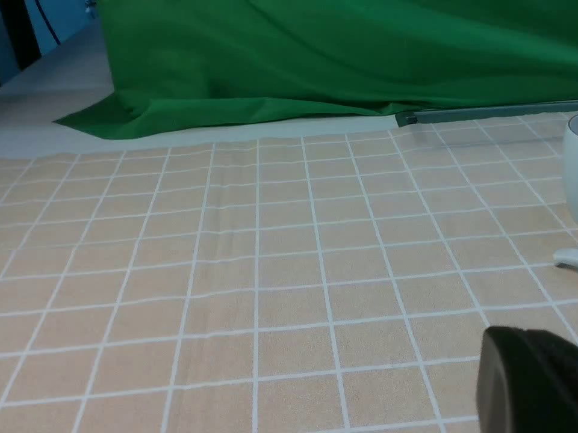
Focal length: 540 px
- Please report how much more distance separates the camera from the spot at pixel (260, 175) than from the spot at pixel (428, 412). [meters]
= 0.237
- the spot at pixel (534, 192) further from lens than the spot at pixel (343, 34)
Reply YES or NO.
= NO.
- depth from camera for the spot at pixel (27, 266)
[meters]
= 0.424
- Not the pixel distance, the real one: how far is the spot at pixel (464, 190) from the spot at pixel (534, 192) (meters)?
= 0.058
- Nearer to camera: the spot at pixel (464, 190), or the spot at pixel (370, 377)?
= spot at pixel (370, 377)
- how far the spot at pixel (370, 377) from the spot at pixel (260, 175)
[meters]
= 0.261
